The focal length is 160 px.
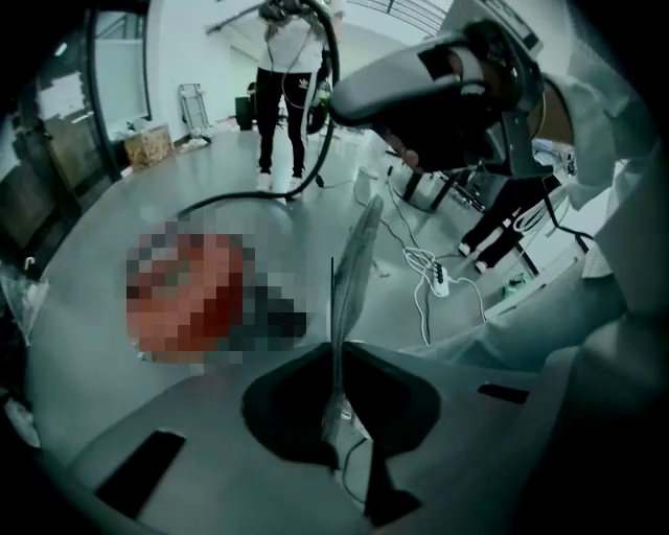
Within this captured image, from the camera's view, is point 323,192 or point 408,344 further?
point 323,192

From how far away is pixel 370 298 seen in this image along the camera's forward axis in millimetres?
708

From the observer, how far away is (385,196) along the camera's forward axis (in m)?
1.33

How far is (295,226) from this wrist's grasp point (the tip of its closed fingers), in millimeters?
846

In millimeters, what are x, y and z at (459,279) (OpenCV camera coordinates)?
(855, 83, 929)

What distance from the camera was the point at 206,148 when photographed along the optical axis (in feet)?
4.82

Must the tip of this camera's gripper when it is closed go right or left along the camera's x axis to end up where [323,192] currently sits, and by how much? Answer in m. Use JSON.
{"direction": "left", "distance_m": 0.096}

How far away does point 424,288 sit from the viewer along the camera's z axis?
0.81 metres

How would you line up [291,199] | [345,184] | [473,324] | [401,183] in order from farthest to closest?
[401,183]
[345,184]
[291,199]
[473,324]

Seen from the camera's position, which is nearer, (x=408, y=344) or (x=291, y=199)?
(x=408, y=344)

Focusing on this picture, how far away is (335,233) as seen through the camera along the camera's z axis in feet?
2.96

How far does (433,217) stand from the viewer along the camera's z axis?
1.35 metres

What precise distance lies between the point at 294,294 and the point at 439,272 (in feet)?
2.72

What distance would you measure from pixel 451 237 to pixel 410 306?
95.5 centimetres

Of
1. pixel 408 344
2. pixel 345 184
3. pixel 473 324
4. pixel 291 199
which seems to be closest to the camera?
pixel 408 344

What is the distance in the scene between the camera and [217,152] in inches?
56.02

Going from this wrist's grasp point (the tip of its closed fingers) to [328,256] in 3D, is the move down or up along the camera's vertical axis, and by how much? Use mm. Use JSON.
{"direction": "up", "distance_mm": 109}

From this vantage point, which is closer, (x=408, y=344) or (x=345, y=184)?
(x=408, y=344)

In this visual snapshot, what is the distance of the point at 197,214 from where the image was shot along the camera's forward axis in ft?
2.52

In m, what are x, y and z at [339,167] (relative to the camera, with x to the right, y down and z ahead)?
(0.044, -1.069, 1.532)

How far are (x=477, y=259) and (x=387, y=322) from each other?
113.3 cm

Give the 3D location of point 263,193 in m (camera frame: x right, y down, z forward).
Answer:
(-0.474, -0.492, 0.951)

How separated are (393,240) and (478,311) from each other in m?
0.74

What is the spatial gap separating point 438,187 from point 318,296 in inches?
103.48

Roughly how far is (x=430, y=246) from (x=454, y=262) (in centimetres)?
22.9

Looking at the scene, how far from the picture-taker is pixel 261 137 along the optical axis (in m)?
0.76

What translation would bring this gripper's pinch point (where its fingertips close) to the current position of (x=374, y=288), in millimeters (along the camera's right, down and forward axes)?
(181, 49, 631)
